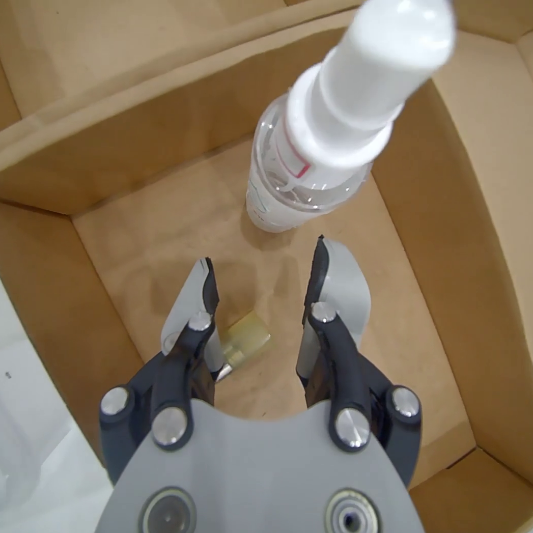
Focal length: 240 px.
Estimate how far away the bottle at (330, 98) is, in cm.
5.7
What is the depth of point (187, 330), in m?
0.09
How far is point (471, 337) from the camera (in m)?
0.16
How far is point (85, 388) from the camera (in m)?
0.11
